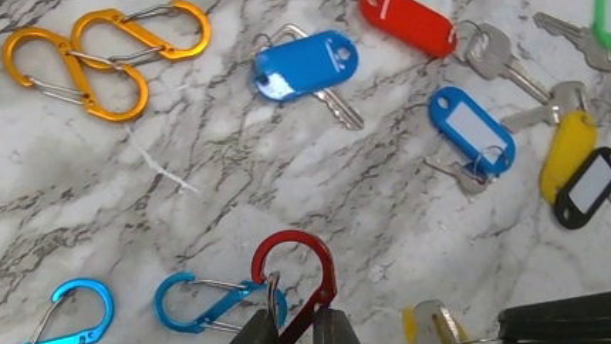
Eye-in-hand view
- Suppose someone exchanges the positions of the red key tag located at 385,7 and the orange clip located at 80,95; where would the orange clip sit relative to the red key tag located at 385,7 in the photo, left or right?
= right
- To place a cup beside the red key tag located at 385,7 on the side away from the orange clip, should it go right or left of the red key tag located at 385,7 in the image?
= right
